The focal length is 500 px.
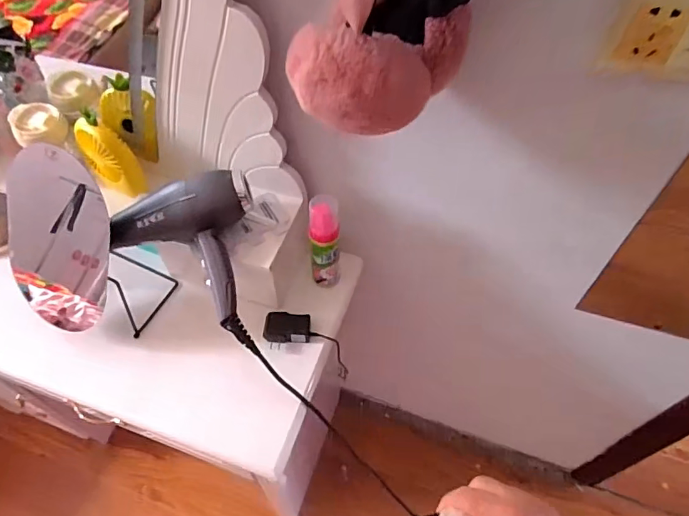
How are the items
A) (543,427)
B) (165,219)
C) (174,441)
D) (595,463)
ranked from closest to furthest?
1. (165,219)
2. (174,441)
3. (595,463)
4. (543,427)

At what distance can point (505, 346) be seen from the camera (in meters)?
1.39

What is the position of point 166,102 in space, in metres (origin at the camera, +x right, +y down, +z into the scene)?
(-0.238, -0.208, 0.660)

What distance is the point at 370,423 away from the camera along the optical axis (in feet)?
3.97

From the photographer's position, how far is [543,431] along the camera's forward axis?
1.30m

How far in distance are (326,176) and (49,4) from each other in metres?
1.32

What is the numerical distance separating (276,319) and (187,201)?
21.1 centimetres

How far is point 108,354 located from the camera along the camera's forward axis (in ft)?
2.57

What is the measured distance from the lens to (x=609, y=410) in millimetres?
1168

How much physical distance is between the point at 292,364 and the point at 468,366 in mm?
895

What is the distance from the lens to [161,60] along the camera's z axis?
0.61m

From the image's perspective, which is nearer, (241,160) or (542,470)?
(241,160)

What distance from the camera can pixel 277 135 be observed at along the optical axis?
0.67 metres

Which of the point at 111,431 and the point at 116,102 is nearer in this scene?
the point at 116,102

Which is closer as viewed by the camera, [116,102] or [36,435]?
[116,102]

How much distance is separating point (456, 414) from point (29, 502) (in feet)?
3.80

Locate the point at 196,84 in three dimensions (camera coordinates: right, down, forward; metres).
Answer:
(-0.188, -0.219, 0.626)

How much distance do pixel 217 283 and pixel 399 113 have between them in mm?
325

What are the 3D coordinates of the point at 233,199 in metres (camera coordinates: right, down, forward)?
(-0.149, -0.077, 0.657)

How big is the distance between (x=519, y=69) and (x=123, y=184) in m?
0.56

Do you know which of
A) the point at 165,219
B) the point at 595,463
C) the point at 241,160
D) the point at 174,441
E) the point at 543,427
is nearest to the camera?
the point at 165,219

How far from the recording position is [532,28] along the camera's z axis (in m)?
0.59

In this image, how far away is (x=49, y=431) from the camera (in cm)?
122.4
